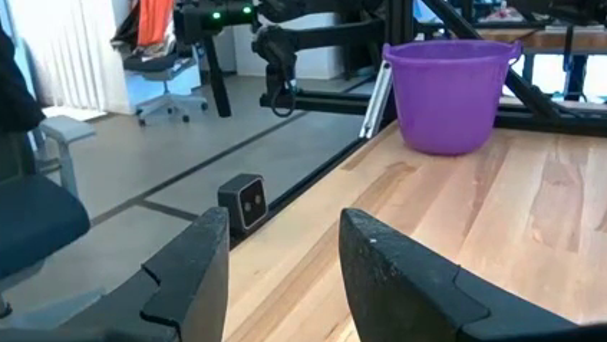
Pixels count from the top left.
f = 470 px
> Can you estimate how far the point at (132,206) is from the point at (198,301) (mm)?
Approximately 2271 millimeters
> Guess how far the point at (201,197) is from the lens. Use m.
Approximately 2.244 meters
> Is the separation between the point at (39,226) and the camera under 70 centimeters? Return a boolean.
False
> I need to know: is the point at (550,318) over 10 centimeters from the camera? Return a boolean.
False
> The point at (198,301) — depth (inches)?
Approximately 2.6 inches
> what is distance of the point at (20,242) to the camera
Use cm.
Approximately 106.6 centimeters
